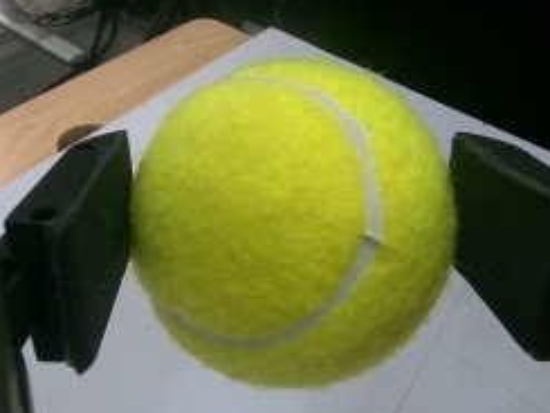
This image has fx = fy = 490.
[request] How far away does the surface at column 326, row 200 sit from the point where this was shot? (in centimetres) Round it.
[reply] 9 cm.
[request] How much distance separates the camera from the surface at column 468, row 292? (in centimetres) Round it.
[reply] 33 cm.
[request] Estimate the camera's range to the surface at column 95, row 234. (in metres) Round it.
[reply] 0.09 m.
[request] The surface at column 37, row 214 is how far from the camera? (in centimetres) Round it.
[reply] 8 cm.
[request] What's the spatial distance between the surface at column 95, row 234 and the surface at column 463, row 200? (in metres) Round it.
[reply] 0.08 m.
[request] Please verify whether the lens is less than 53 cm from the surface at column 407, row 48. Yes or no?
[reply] No.
